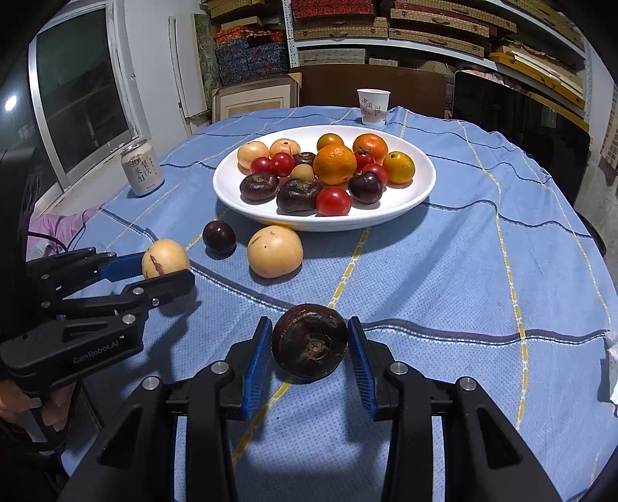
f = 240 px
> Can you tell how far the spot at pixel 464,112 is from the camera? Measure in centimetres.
83.8 centimetres.
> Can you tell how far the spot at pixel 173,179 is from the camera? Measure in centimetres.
35.0 centimetres.
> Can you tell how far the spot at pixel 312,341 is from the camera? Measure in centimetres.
11.4 centimetres.
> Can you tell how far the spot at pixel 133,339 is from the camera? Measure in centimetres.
8.2 centimetres.
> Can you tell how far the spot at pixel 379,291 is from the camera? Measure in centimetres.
16.7 centimetres.
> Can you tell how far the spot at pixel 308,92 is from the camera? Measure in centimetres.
112.4 centimetres.
